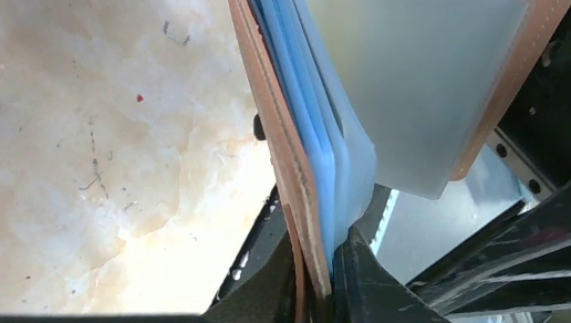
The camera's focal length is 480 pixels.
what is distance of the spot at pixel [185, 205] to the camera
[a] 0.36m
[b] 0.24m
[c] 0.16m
b
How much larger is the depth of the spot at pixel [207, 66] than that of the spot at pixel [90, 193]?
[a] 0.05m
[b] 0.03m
a
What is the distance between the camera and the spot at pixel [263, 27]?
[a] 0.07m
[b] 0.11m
b
